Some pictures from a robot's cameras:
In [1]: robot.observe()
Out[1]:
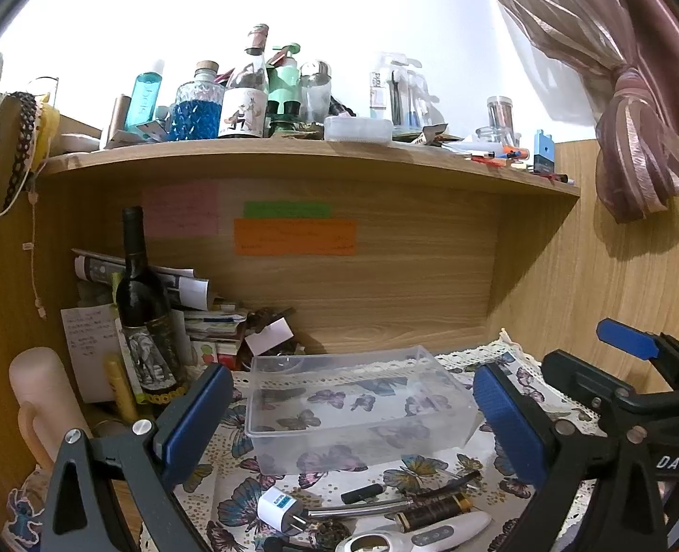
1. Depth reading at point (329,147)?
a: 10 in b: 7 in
a
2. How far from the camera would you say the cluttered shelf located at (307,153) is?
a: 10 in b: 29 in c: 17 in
a
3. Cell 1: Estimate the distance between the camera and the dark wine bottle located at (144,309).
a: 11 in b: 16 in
a
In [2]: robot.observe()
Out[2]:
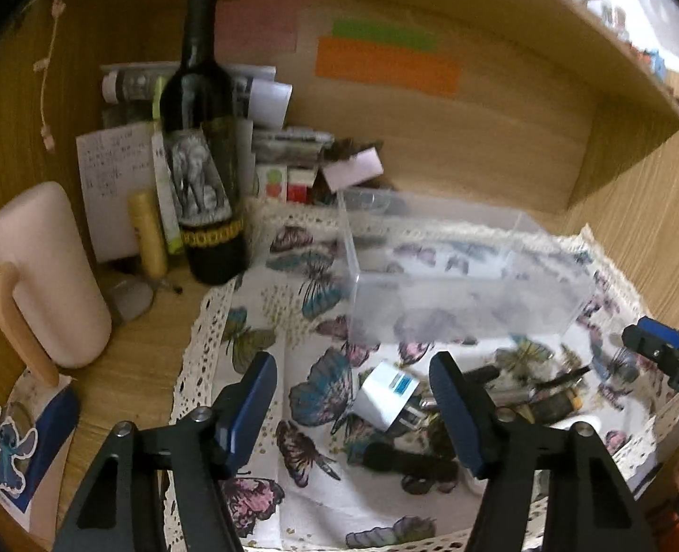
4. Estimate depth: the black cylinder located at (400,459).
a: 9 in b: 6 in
b
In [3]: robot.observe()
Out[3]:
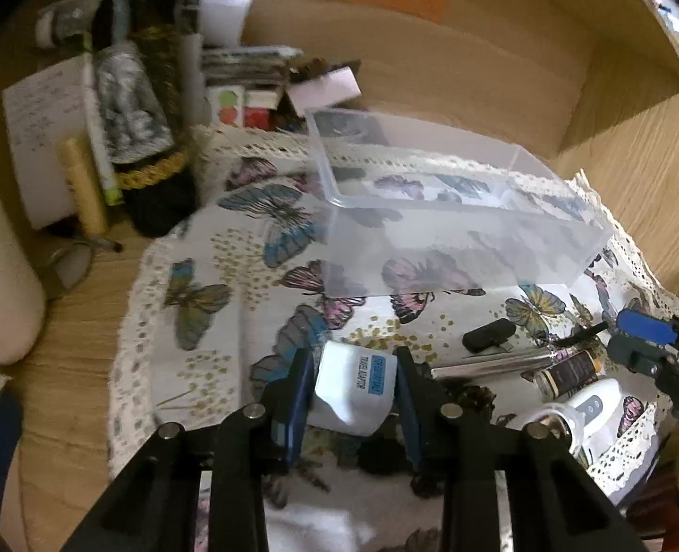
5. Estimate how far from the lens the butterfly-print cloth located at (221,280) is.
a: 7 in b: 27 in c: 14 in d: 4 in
a
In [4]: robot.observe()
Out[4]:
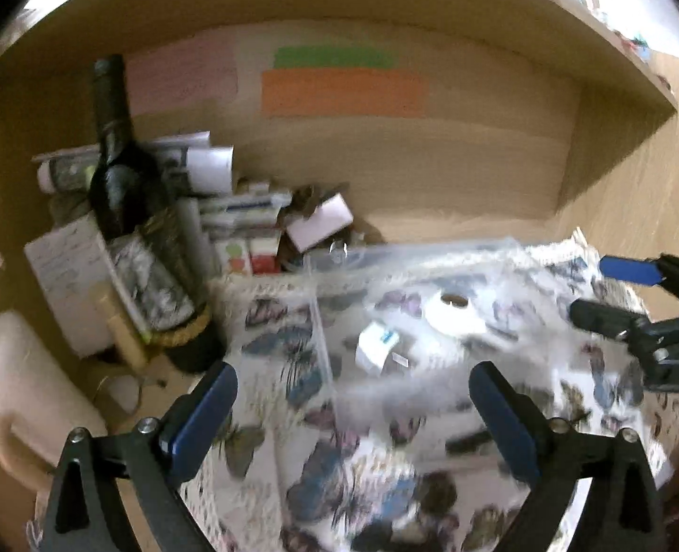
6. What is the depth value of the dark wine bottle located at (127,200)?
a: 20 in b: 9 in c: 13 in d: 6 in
d
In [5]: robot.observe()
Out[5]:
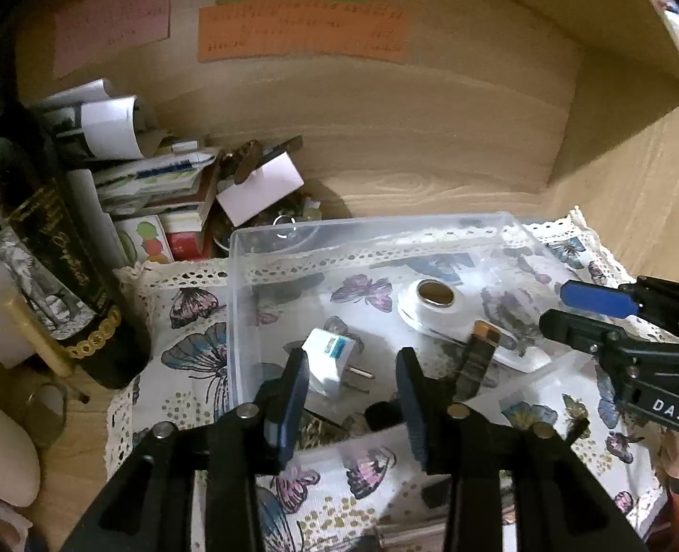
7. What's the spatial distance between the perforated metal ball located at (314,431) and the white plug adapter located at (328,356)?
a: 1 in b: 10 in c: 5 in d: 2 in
d
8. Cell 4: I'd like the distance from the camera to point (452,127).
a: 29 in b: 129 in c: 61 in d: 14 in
d
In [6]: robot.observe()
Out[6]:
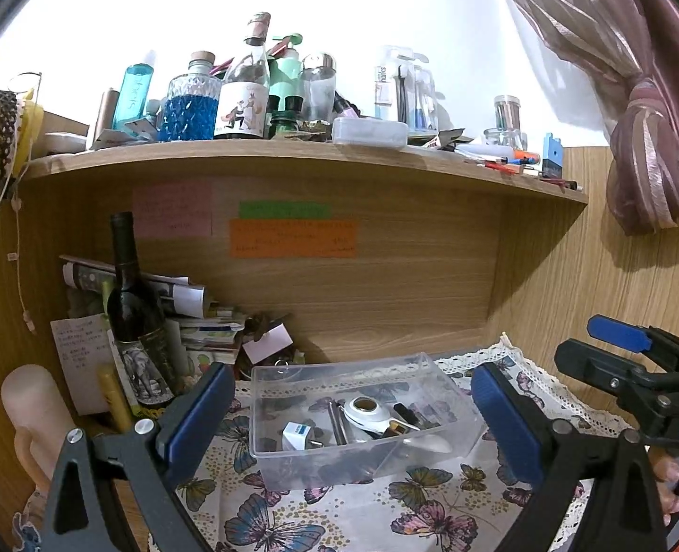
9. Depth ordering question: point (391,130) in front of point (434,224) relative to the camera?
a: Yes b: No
a
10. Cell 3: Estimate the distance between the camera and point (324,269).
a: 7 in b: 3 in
a
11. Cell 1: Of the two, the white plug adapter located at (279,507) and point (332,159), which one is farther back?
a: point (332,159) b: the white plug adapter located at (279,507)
a
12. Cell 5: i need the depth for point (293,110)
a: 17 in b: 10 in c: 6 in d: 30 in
b
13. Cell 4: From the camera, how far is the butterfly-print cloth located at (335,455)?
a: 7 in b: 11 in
a
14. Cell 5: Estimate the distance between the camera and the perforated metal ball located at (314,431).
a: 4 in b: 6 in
b
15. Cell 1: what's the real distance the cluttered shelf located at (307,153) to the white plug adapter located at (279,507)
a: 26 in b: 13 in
b
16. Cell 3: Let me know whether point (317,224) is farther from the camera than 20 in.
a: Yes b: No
b
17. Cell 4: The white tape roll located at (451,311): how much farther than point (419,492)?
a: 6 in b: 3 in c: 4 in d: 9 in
c
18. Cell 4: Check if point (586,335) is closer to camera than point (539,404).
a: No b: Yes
a
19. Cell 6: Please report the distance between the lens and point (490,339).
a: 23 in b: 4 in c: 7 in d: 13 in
a
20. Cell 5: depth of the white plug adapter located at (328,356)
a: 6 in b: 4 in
a
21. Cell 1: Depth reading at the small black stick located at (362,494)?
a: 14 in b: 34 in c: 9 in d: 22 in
c
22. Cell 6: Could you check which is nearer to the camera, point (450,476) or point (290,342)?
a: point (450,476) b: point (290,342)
a
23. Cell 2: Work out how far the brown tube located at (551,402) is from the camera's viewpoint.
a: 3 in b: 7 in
b
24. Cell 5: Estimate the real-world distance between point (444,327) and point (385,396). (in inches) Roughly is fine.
3 in
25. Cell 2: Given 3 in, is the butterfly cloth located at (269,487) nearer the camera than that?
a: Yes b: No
b
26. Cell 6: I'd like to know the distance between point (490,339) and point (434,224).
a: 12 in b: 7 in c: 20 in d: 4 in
a
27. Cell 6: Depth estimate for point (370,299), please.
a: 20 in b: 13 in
a
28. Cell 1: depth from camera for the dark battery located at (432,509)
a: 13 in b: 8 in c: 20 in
b
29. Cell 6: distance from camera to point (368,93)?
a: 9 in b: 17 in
b
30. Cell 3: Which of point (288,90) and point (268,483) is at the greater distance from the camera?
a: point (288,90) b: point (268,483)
a
